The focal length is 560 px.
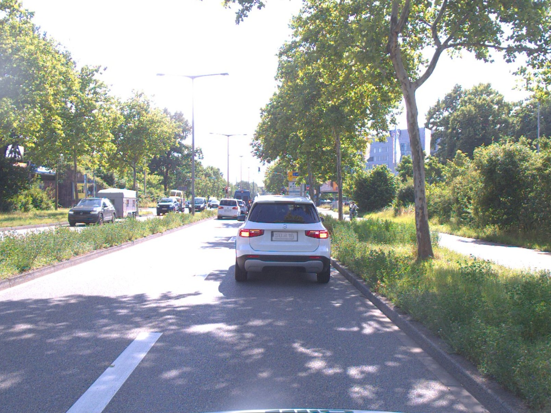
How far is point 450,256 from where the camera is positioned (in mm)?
13945

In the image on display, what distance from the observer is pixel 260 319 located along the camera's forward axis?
715 centimetres

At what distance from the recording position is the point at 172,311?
7.66m

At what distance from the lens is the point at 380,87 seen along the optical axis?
53.3 feet

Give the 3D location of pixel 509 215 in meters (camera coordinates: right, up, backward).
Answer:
(10.17, -0.36, -24.08)

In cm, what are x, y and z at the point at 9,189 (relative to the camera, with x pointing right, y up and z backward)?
(-2428, 148, -5093)

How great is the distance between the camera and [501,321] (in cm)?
649

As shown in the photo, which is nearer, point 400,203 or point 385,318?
point 385,318

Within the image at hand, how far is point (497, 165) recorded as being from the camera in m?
23.9

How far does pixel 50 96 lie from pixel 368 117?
15989mm

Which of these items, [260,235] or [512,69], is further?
[512,69]

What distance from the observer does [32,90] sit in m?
28.0

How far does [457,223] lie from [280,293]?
24059 millimetres

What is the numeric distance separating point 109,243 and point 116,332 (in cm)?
988

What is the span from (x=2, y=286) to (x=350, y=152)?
1318 inches

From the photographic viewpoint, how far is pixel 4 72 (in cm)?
2753

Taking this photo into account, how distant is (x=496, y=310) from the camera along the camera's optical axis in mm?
6952

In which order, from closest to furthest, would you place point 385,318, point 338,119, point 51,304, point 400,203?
point 385,318
point 51,304
point 338,119
point 400,203

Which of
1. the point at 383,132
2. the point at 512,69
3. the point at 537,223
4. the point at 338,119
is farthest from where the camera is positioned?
the point at 383,132

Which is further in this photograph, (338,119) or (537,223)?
(338,119)

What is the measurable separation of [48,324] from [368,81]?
1275cm

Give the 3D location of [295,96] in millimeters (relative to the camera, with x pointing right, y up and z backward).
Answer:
(895, 4796, -25279)

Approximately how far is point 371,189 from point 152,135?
23.6 meters
